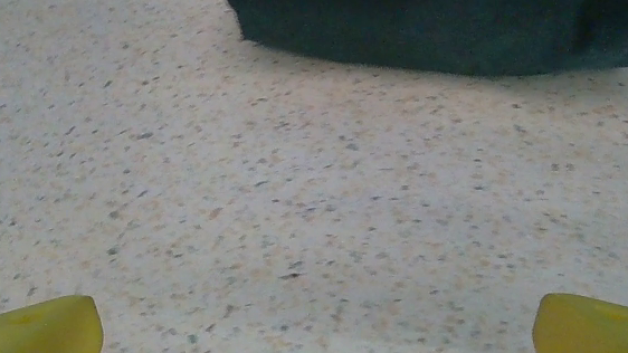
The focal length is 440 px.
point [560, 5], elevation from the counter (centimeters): 4.4
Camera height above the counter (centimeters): 16.4
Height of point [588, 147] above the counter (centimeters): 0.0
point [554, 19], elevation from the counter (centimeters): 4.1
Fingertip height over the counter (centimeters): 6.9
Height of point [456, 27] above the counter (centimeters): 3.4
